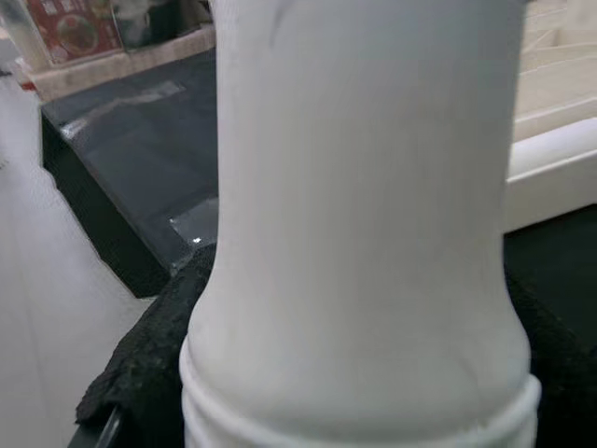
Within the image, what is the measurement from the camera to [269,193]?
0.226ft

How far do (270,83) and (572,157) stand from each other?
198 mm

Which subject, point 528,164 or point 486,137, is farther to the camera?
point 528,164

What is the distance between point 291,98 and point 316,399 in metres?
0.05

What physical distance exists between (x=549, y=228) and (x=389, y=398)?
0.648 ft

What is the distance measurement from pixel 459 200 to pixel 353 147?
0.068 feet

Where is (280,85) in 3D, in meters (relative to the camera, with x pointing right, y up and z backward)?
(-0.004, 0.024, -0.067)

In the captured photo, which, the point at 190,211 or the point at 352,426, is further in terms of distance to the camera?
the point at 190,211

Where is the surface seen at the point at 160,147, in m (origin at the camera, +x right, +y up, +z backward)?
(-0.149, 0.081, -0.402)

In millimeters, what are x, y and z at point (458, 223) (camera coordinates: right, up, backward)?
(28, 0, -67)

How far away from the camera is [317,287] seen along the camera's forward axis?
64mm

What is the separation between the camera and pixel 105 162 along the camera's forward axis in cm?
39.4

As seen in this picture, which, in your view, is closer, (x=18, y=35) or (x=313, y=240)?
(x=313, y=240)

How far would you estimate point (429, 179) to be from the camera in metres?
0.06

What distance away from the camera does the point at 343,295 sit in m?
0.06

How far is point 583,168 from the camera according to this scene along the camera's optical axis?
0.655 feet

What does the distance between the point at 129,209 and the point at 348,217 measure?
0.948 ft

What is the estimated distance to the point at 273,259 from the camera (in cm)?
6.7

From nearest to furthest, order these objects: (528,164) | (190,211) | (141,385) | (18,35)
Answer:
(141,385), (528,164), (190,211), (18,35)

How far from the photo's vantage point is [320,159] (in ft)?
0.21

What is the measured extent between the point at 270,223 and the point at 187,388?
0.099ft

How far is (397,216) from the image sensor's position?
6.5 cm

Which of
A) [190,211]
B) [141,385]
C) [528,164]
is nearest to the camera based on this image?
[141,385]
